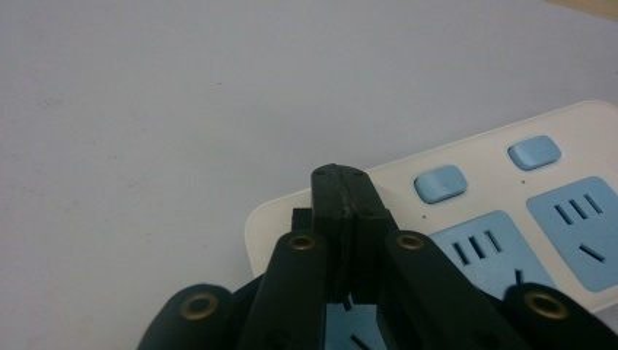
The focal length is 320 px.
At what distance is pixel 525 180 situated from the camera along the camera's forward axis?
0.388 ft

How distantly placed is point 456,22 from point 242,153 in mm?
167

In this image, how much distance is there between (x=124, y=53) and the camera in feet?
0.645

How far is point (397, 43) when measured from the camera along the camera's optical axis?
0.655 feet

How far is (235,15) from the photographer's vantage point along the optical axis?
214mm

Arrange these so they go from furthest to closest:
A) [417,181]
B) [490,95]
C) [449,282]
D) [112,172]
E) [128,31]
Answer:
[128,31] → [490,95] → [112,172] → [417,181] → [449,282]

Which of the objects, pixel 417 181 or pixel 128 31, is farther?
pixel 128 31

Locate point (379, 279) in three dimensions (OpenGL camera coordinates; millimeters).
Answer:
(17, -25, -75)

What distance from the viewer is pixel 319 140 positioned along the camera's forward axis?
164mm

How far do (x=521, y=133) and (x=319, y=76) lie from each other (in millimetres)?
107

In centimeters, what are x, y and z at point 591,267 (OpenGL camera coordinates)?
(9.2, -3.0, -10.3)

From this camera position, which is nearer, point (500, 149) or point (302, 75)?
point (500, 149)

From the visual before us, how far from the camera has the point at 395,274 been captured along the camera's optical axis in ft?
0.210

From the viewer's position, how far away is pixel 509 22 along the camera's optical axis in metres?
0.209

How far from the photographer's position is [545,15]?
212 millimetres

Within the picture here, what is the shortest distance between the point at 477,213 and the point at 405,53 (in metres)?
0.121

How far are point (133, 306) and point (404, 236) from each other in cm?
11.4
